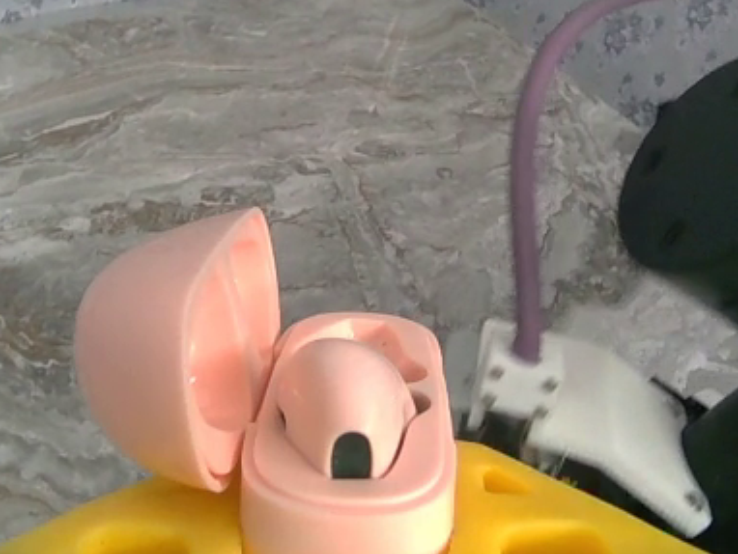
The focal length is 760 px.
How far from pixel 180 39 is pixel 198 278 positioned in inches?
22.19

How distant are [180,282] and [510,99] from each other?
633mm

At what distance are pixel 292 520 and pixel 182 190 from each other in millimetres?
436

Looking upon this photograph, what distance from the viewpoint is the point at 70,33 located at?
54.2 cm

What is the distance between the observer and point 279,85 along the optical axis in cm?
57.9

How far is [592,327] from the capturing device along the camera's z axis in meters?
0.508

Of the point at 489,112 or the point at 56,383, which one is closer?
the point at 56,383

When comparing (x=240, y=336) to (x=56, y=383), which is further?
(x=56, y=383)

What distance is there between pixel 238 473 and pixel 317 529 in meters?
0.014

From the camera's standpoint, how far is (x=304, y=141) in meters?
0.544

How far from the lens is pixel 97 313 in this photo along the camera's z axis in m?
0.068

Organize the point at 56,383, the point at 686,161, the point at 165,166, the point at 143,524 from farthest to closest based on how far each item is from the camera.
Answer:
1. the point at 165,166
2. the point at 56,383
3. the point at 686,161
4. the point at 143,524

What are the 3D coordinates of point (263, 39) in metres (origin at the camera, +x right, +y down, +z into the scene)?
(-0.088, -0.198, 0.613)

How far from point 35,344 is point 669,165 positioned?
1.050ft

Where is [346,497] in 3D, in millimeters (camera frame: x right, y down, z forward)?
(-2, 18, 62)

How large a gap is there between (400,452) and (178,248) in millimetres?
28

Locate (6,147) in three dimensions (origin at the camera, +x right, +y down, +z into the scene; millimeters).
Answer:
(-227, -80, 454)

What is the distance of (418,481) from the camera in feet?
0.212

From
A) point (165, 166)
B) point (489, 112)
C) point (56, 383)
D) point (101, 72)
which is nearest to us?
point (56, 383)

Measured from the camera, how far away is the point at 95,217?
44.1 cm

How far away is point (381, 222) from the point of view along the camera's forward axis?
51.2 cm

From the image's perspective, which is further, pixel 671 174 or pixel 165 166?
pixel 165 166

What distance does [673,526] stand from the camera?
0.203 metres
